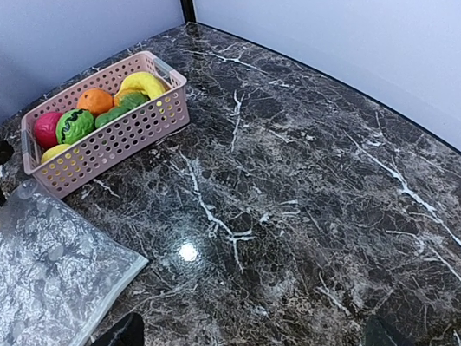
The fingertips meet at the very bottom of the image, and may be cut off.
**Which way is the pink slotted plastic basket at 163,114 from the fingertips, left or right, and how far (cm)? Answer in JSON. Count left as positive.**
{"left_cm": 14.6}

